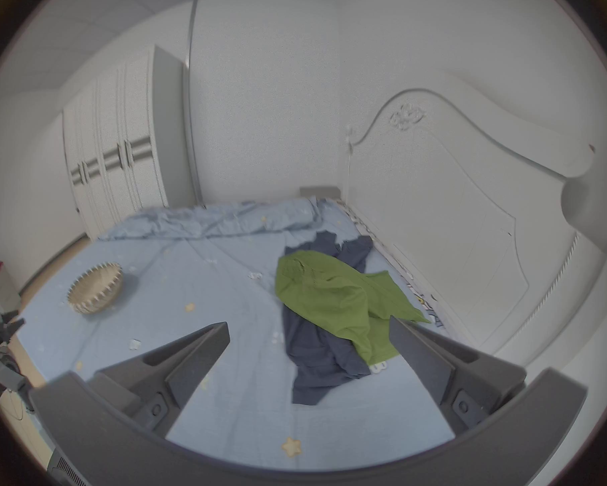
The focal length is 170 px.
Q: Quick one: depth of the surface at (229, 135) (feet)?
A: Approximately 4.9 feet.
Q: Does the surface at (345, 236) or the surface at (281, 161) sit farther from the camera?
A: Probably the surface at (281, 161).
Q: For the surface at (272, 163) and the surface at (275, 346), how much farther from the camera is the first (feet)?
A: Approximately 4.3 feet.
Q: Which is the closer of the two, the surface at (412, 217) or the surface at (259, 99)?
A: The surface at (412, 217) is nearer.
